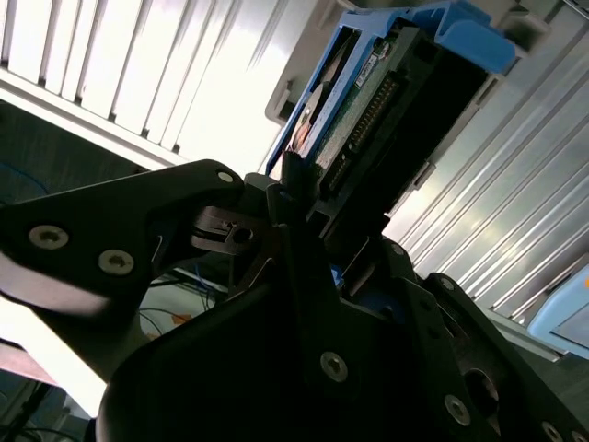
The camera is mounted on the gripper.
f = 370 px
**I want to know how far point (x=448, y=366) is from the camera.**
8.0cm

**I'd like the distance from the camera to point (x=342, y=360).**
7.0cm

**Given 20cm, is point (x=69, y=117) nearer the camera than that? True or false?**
False

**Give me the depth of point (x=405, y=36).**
10.6cm

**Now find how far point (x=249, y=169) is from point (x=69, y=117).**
21.8cm

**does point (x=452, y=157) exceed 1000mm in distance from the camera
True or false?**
False

